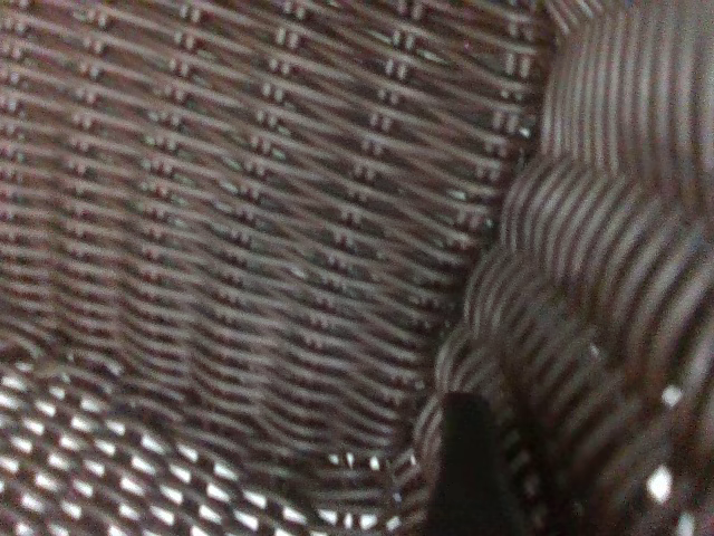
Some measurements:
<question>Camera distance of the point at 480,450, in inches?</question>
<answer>4.0 in.</answer>
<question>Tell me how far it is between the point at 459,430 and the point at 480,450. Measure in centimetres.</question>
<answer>0.6 cm.</answer>
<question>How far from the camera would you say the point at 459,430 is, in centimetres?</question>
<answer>10.8 cm.</answer>
